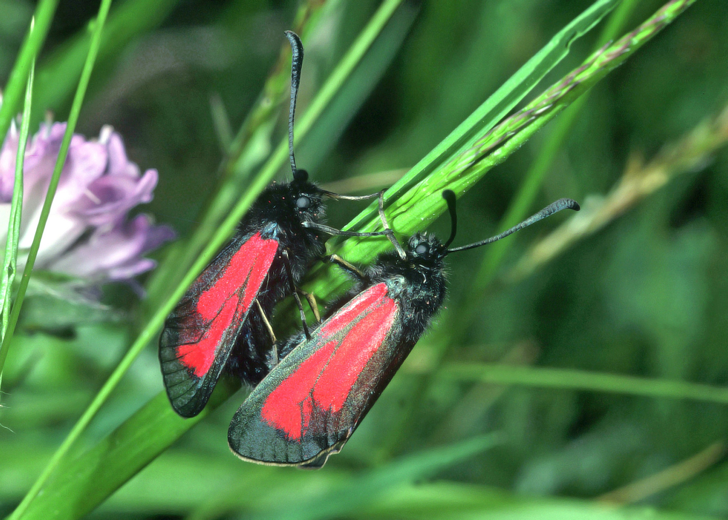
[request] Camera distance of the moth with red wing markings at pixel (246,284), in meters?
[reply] Close to 0.050 m.
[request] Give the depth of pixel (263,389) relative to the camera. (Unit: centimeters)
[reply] Looks like 4.9 cm.
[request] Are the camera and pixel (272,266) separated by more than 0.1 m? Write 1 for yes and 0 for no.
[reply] 0
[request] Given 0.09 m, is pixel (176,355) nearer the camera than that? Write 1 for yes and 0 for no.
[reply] 1
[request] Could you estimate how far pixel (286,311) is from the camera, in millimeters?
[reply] I'd estimate 52 mm.
